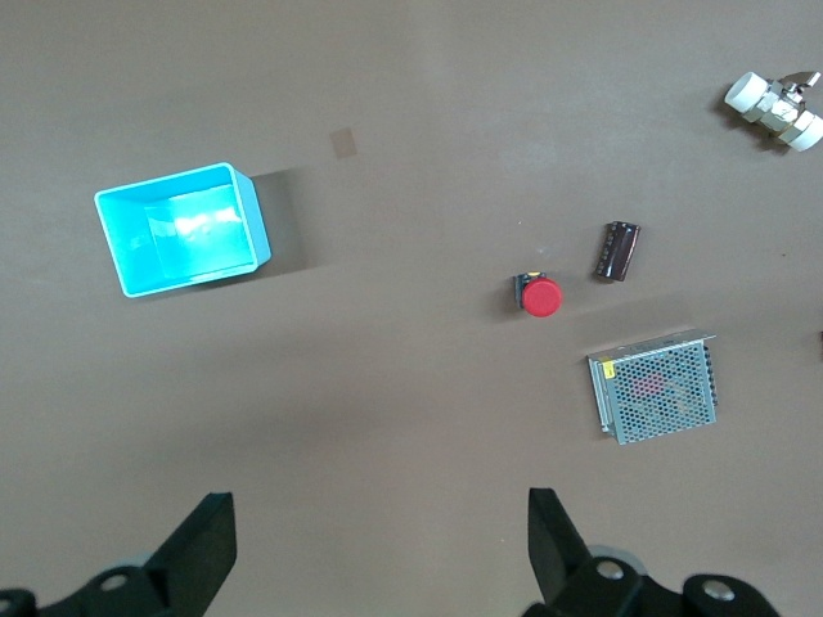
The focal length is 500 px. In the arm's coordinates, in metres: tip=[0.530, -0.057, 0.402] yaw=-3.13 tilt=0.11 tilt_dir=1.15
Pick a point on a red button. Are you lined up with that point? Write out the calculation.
Red button: at (542, 295)
Spot straight below the gripper: (422, 301)
Offset right in the image ~ 0.120 m
Offset up in the image ~ 0.017 m
Image right, in the arm's axes = (cos(yaw), sin(yaw)) = (cos(-3.13), sin(-3.13)) = (-1.000, -0.012)
Image up, in the arm's axes = (-sin(yaw), cos(yaw)) = (0.012, -1.000)
Move = offset right * image right + offset up * image up = 0.120 * (-1.000, -0.012) + 0.017 * (0.012, -1.000) = (-0.120, -0.018) m
Target = tip + move = (0.530, -0.057) + (-0.120, -0.018) = (0.410, -0.075) m
Distance to move = sqrt((-0.120)**2 + (-0.018)**2) = 0.121 m
Lined up (within 0.02 m)? 0.121 >= 0.02, so no
